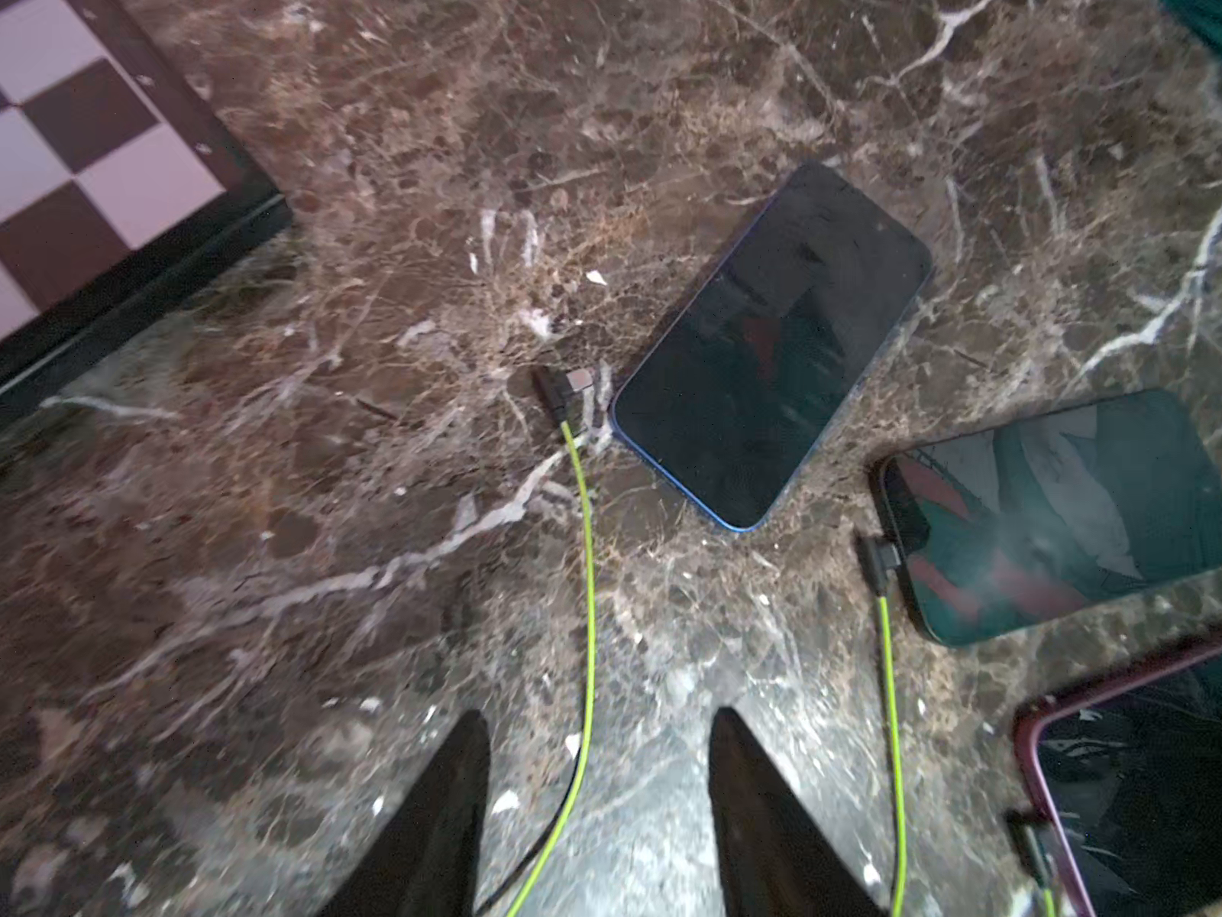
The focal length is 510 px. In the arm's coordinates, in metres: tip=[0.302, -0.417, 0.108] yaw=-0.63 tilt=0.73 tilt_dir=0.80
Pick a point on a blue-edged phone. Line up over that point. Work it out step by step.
Blue-edged phone: pixel (723, 409)
Going straight down, the gripper lands at: (565, 665)
Gap right in the picture ≈ 0.059 m
Gap up in the picture ≈ 0.087 m
Picture right, in the arm's axes = (cos(yaw), sin(yaw)) = (cos(-0.63), sin(-0.63)) = (0.808, -0.589)
Picture up, in the arm's axes = (-sin(yaw), cos(yaw)) = (0.589, 0.808)
Move = gap right * picture right + gap up * picture up = 0.059 * (0.808, -0.589) + 0.087 * (0.589, 0.808) = (0.099, 0.036) m
New position = tip + move = (0.302, -0.417) + (0.099, 0.036) = (0.401, -0.381) m
Distance to move = sqrt(0.099^2 + 0.036^2) = 0.105 m
Lined up already (within 0.02 m)? 0.105 >= 0.02, so no
